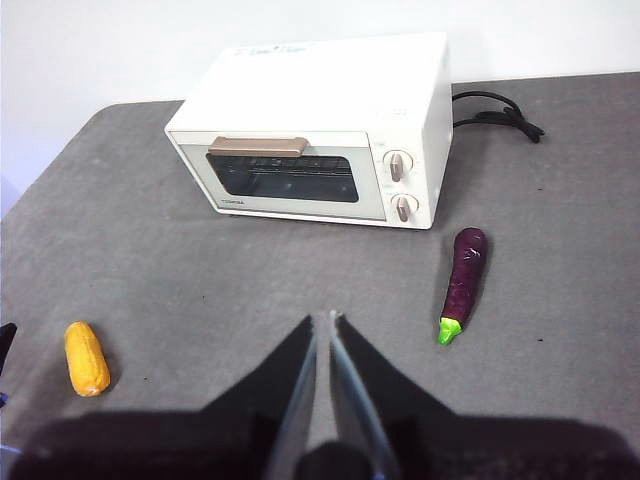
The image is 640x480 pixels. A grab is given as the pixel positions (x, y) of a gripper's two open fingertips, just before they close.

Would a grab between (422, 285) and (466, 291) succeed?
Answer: No

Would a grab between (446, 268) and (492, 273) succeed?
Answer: Yes

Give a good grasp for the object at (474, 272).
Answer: [[442, 284], [486, 292]]

